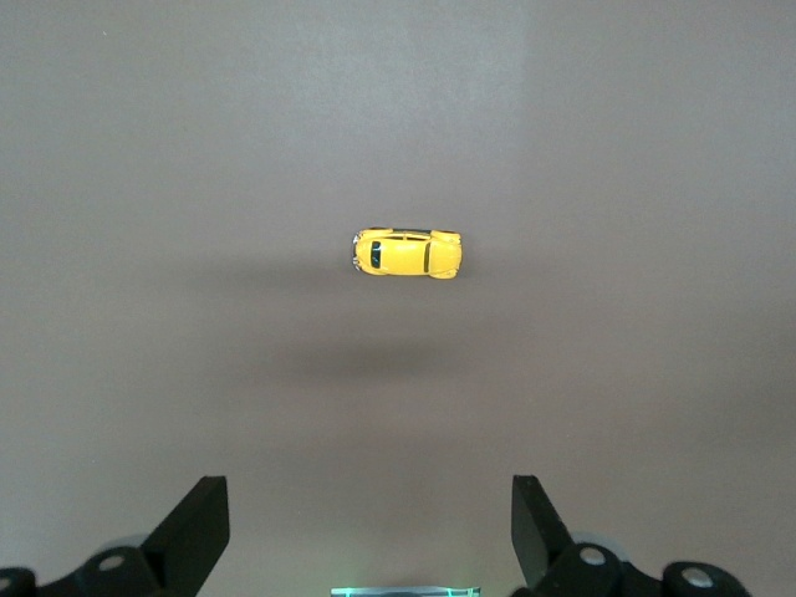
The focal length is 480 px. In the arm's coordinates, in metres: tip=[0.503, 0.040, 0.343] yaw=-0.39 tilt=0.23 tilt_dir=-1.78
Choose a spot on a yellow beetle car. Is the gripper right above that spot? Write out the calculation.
Yellow beetle car: at (386, 251)
Spot straight below the gripper: (376, 264)
Gap right in the picture: about 0.010 m
Gap up in the picture: about 0.013 m
Picture right, in the arm's axes = (cos(yaw), sin(yaw)) = (cos(-0.39), sin(-0.39)) = (0.925, -0.380)
Picture up, in the arm's axes = (-sin(yaw), cos(yaw)) = (0.380, 0.925)
Move = gap right * picture right + gap up * picture up = 0.010 * (0.925, -0.380) + 0.013 * (0.380, 0.925) = (0.014, 0.008) m
Target = tip + move = (0.503, 0.040) + (0.014, 0.008) = (0.517, 0.048) m
Distance to move = sqrt(0.014^2 + 0.008^2) = 0.016 m
Lined up (within 0.02 m)? 0.016 < 0.02, so yes
